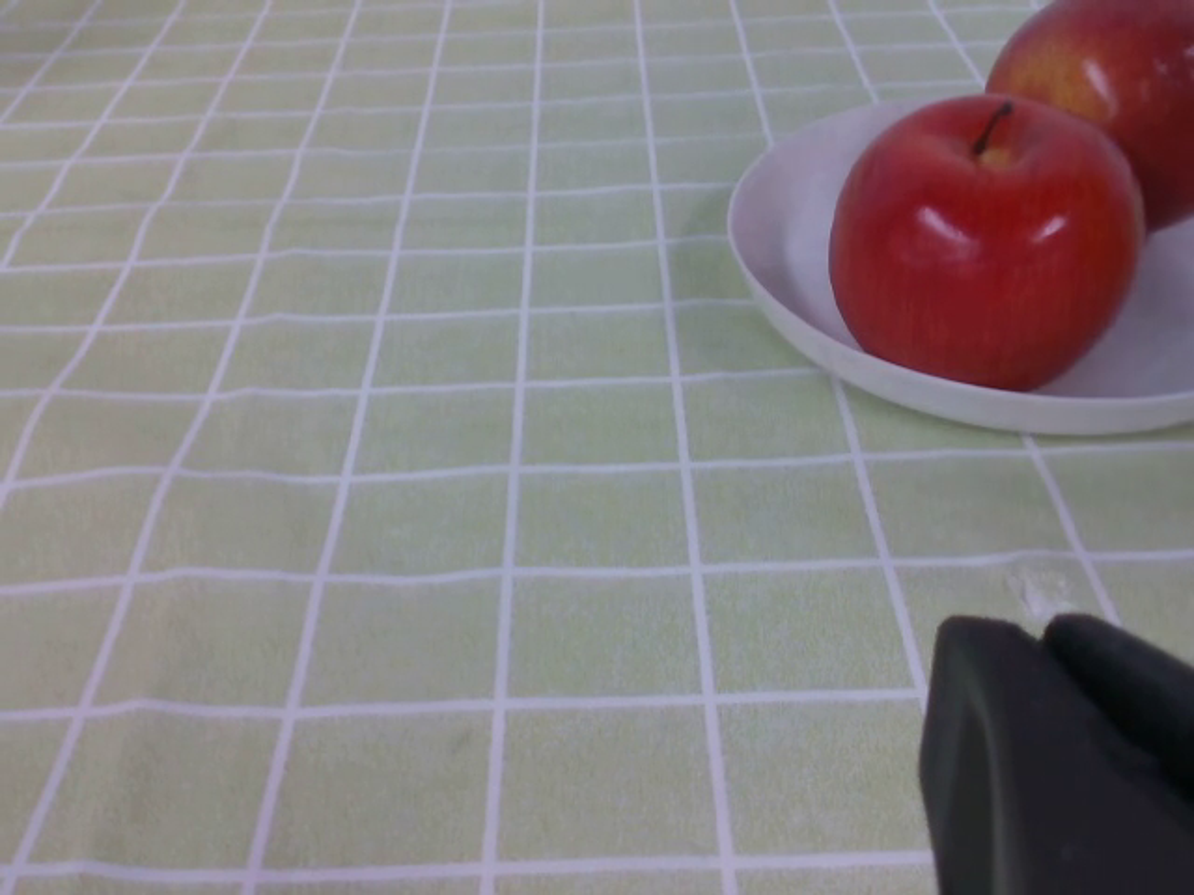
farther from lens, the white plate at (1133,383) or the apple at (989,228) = white plate
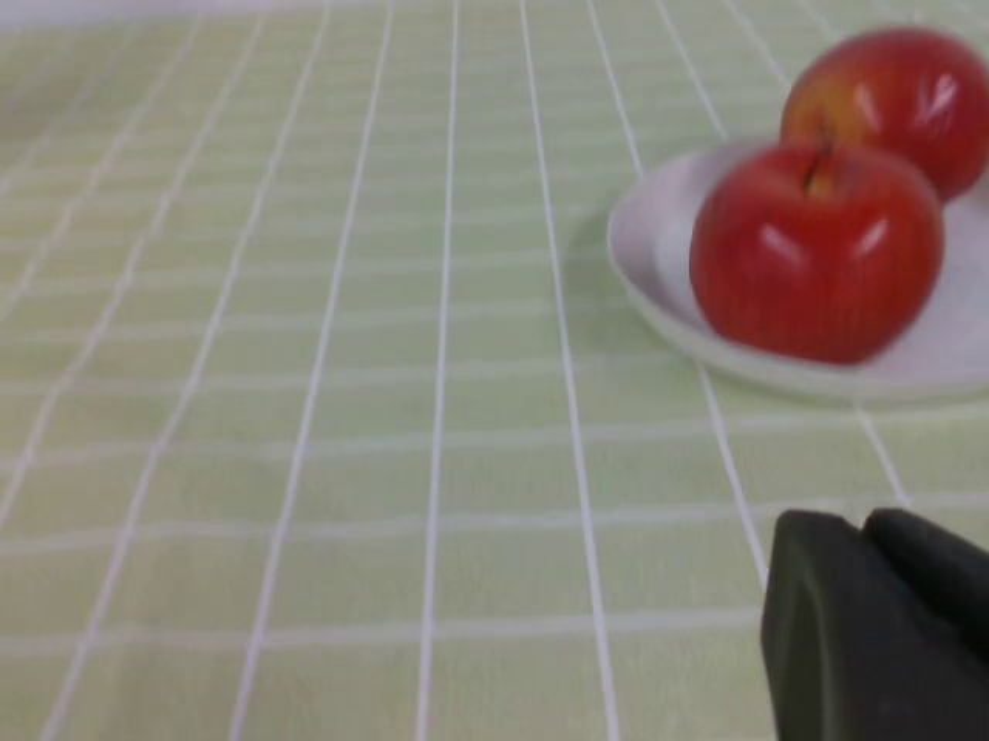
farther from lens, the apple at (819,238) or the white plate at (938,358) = white plate
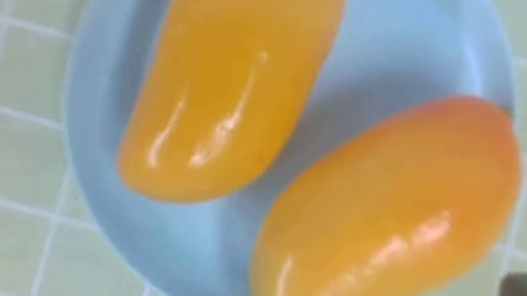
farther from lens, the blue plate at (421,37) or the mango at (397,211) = blue plate
